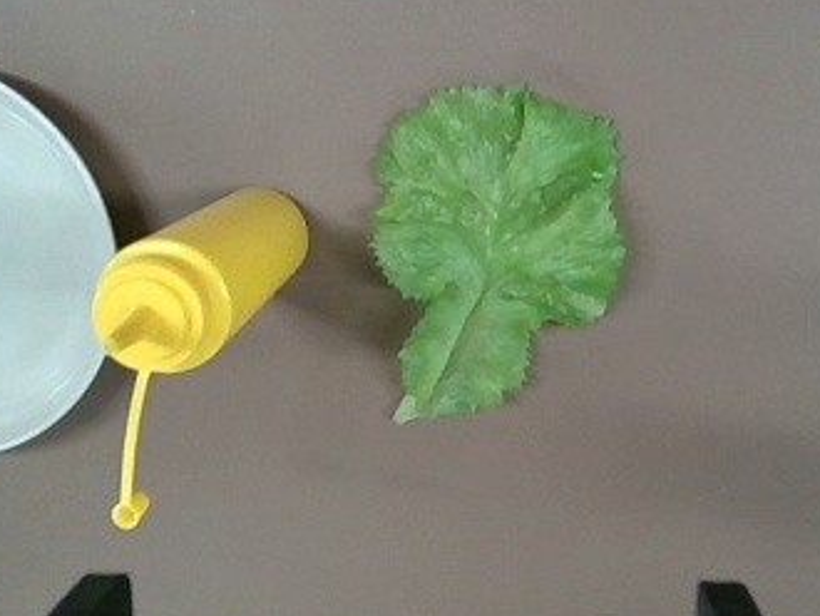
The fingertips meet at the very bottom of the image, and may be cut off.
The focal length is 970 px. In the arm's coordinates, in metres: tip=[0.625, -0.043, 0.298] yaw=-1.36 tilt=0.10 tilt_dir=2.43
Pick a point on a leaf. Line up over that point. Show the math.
Leaf: pixel (498, 234)
Where the gripper would land: (505, 274)
Error right in the picture ≈ -0.003 m
Error up in the picture ≈ 0.019 m
Picture right, in the arm's axes = (cos(yaw), sin(yaw)) = (cos(-1.36), sin(-1.36)) = (0.209, -0.978)
Picture up, in the arm's axes = (-sin(yaw), cos(yaw)) = (0.978, 0.209)
Move = error right × picture right + error up × picture up = -0.003 × (0.209, -0.978) + 0.019 × (0.978, 0.209) = (0.018, 0.007) m
Goal = tip + move = (0.625, -0.043) + (0.018, 0.007) = (0.643, -0.036) m
Length of the move = √(0.018² + 0.007²) = 0.019 m
Lined up before moving (within 0.02 m)? 0.019 < 0.02, so yes
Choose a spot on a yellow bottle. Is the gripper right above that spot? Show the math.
Yellow bottle: pixel (177, 291)
Where the gripper would land: (505, 274)
Error right in the picture ≈ -0.102 m
Error up in the picture ≈ 0.020 m
Picture right, in the arm's axes = (cos(yaw), sin(yaw)) = (cos(-1.36), sin(-1.36)) = (0.209, -0.978)
Picture up, in the arm's axes = (-sin(yaw), cos(yaw)) = (0.978, 0.209)
Move = error right × picture right + error up × picture up = -0.102 × (0.209, -0.978) + 0.020 × (0.978, 0.209) = (-0.002, 0.104) m
Goal = tip + move = (0.625, -0.043) + (-0.002, 0.104) = (0.623, 0.061) m
Length of the move = √((-0.002)² + 0.104²) = 0.104 m
Lined up (within 0.02 m)? 0.104 ≥ 0.02, so no
